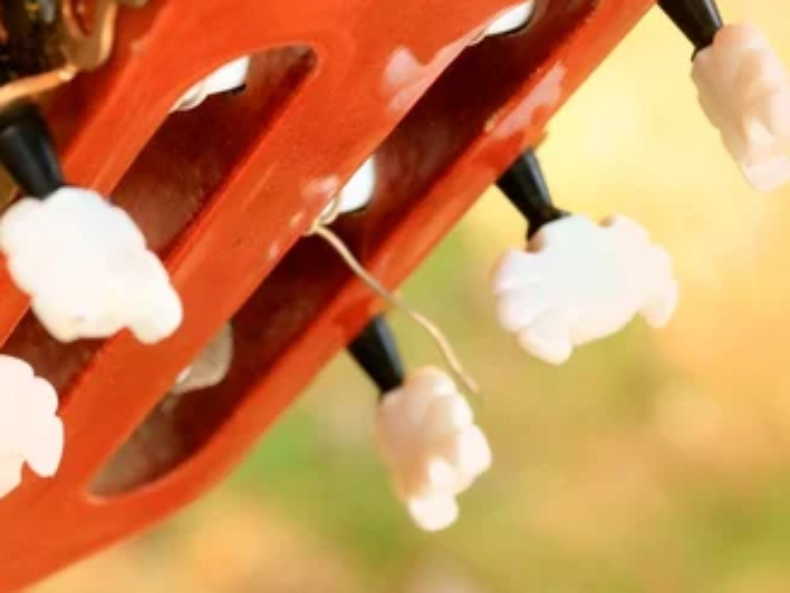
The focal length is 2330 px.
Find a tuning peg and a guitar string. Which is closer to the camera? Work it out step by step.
Tuning peg: at (54, 213), depth ≈ 20.5 cm
Guitar string: at (398, 307), depth ≈ 27.6 cm
Comparison: 20.5 < 27.6
Closer: tuning peg
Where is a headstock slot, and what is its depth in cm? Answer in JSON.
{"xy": [367, 232], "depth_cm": 27.4}
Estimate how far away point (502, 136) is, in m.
0.262
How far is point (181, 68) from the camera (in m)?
0.212
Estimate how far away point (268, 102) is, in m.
0.234
